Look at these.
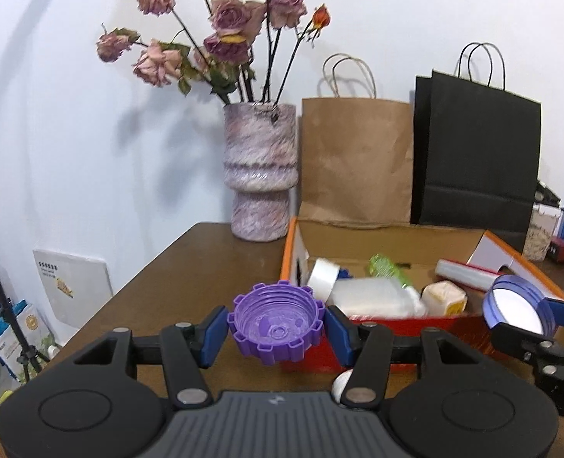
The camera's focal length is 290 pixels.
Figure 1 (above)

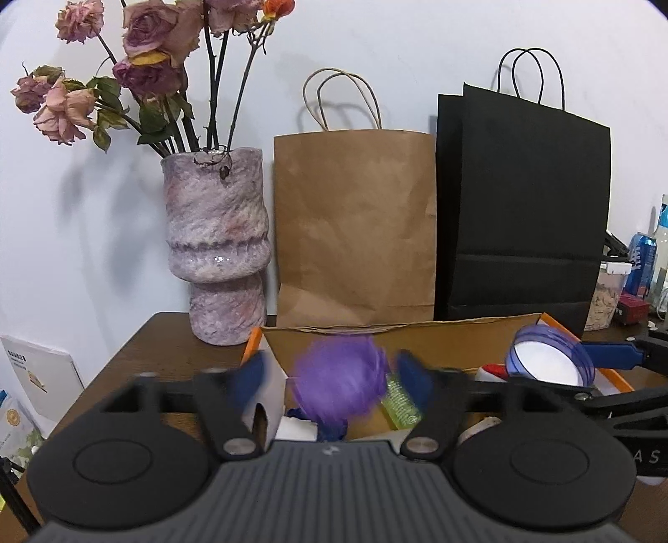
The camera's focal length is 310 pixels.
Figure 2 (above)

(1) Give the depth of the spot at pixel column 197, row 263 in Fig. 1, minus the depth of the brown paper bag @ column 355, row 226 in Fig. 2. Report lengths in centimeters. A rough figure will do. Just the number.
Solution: 6
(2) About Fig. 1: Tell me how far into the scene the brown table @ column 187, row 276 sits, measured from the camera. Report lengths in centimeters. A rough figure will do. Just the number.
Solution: 39
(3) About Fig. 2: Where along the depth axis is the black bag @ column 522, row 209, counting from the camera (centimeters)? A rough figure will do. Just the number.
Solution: 31
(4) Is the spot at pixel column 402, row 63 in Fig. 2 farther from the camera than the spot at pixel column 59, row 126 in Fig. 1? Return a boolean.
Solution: false
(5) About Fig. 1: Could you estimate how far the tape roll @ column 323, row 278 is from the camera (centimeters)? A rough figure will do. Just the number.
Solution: 29
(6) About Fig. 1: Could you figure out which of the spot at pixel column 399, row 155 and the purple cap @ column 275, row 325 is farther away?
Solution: spot at pixel column 399, row 155
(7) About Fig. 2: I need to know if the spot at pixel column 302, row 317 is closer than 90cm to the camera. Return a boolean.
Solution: true
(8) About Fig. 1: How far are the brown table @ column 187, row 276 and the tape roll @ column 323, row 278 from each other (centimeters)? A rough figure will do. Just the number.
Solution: 20
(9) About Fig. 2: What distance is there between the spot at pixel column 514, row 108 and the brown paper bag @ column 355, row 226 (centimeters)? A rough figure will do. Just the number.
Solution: 25
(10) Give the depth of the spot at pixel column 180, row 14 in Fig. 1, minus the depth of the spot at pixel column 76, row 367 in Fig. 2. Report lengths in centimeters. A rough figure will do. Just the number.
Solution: -8
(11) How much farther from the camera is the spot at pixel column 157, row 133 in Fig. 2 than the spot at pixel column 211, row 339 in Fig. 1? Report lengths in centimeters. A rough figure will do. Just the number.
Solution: 17
